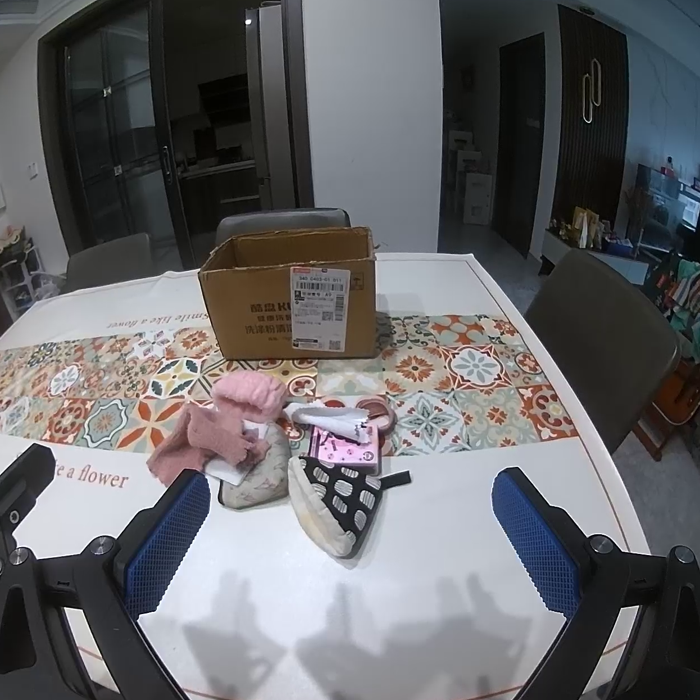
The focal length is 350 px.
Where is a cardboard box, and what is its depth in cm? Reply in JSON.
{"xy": [249, 282], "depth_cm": 41.7}
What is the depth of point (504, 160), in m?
2.729
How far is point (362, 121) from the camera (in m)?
1.205
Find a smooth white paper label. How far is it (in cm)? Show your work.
Location: (318, 290)
Edges: (291, 307), (347, 311)
Apparent size = √((347 - 291)² + (311 - 307)²) = 56 px
Physical size ≈ 7.3 cm
Distance from the camera = focal length × physical size / apparent size = 350 × 7.3 / 56 = 45.6 cm
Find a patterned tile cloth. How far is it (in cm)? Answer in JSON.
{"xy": [464, 384], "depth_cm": 44.5}
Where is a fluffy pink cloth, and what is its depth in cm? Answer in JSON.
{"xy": [249, 394], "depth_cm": 37.7}
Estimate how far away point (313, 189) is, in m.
1.412
